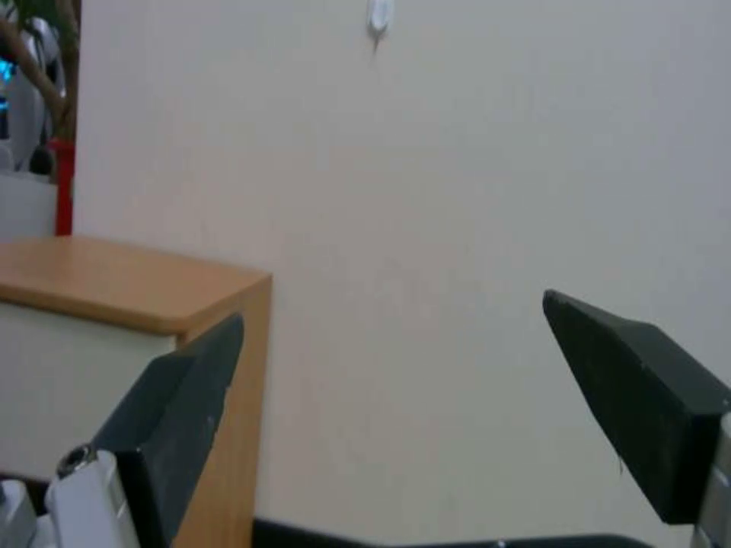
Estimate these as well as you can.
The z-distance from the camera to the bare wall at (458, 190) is 74.7 centimetres.
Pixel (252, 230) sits 76.7 centimetres from the camera.
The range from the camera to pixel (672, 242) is 74.6 centimetres.
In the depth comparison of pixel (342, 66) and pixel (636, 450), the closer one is pixel (636, 450).
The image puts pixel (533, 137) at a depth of 73.0 centimetres.
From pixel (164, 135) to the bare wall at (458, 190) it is 60.0 centimetres.
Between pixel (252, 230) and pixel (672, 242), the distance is 85.8 centimetres.
